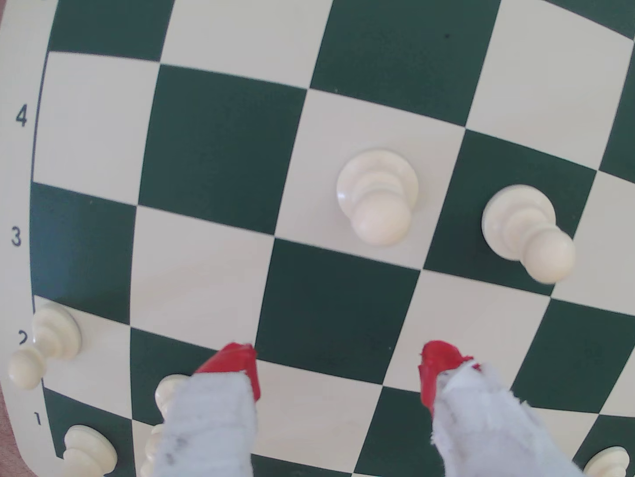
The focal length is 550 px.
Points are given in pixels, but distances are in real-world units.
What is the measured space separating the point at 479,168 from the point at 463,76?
0.87 inches

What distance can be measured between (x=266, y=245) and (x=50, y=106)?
0.232ft

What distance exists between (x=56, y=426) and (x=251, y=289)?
0.10 m

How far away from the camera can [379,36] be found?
112mm

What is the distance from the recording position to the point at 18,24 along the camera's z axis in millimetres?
113

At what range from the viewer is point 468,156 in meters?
0.12

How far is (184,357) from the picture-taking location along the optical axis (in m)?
0.15

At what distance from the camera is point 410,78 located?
0.12 m

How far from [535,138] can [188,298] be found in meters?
0.10

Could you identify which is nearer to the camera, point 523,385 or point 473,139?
point 473,139

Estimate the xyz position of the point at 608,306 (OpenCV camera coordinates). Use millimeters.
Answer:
(81, 19, 133)

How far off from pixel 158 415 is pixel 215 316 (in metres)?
0.04

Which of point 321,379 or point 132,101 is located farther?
point 321,379

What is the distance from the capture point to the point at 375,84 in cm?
11.6

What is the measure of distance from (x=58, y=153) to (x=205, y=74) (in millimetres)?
47

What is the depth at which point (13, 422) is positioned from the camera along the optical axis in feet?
0.54

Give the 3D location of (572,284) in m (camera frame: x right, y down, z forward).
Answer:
(0.067, 0.012, 0.131)

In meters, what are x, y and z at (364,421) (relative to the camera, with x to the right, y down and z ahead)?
(0.013, 0.053, 0.150)

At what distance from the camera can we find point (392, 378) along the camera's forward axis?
14.4 centimetres

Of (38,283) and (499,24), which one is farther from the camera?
(38,283)

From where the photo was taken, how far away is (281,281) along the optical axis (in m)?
0.14
